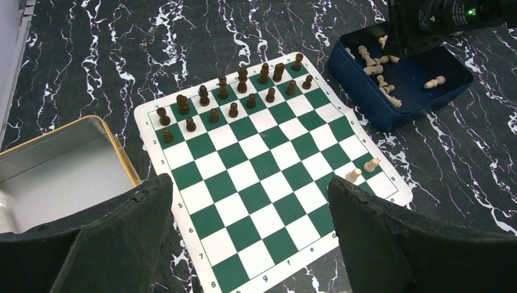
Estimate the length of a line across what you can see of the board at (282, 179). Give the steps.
Actual size ≈ 28.7 cm
Edges: (246, 92), (315, 259)
Size in the image = √((315 - 246)² + (259 - 92)²) = 181 px
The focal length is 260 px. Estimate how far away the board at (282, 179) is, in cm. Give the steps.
Distance from the camera = focal length · actual size / size in the image = 260 · 28.7 / 181 = 41.2 cm
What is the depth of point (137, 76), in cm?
46.3
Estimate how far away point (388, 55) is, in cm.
48.4
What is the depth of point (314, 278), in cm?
34.0
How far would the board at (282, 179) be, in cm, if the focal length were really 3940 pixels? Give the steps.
Distance from the camera = focal length · actual size / size in the image = 3940 · 28.7 / 181 = 624.7 cm
